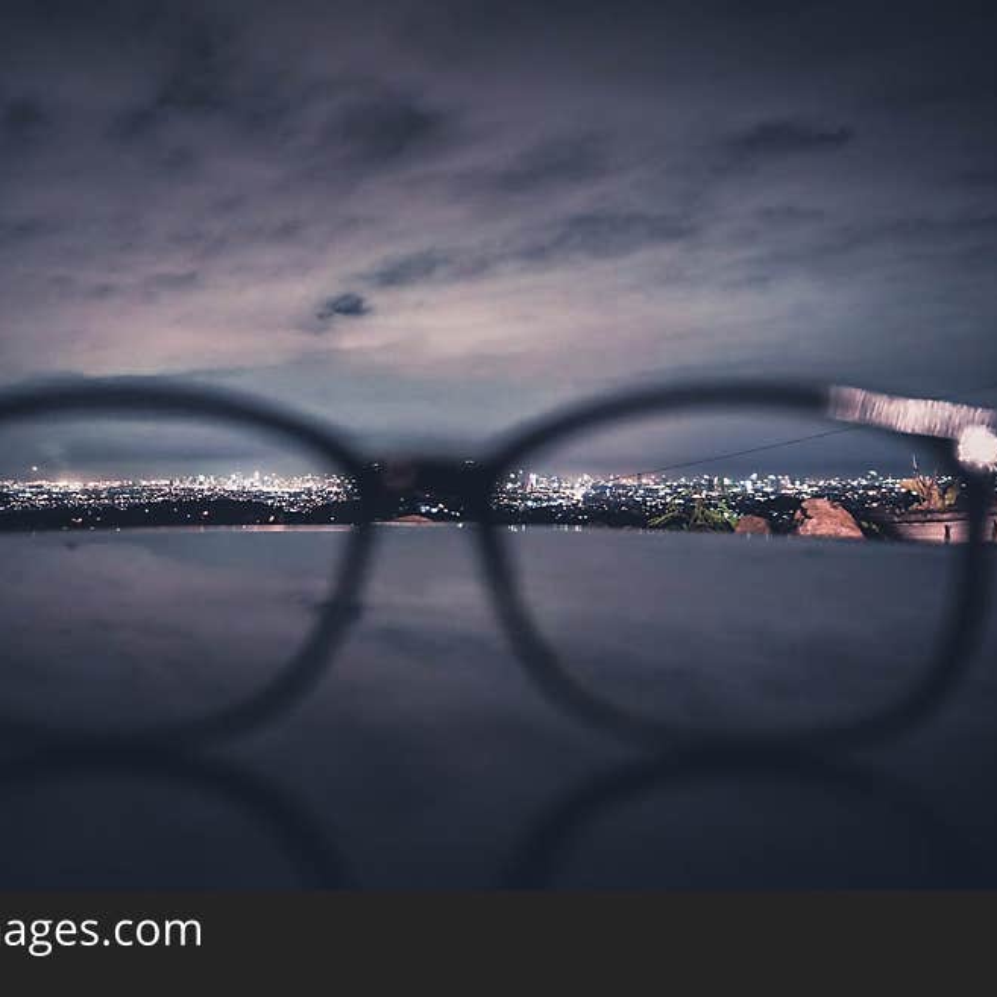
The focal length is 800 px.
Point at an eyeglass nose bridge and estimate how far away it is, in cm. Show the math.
Location: (428, 486)
Edges: (371, 484), (487, 489)
Span in pixels = √((487 − 371)² + (489 − 484)²) = 116 px
Real span ≈ 1.5 cm
Depth = focal length × real span / span in pixels = 800 × 1.5 / 116 = 10.3 cm
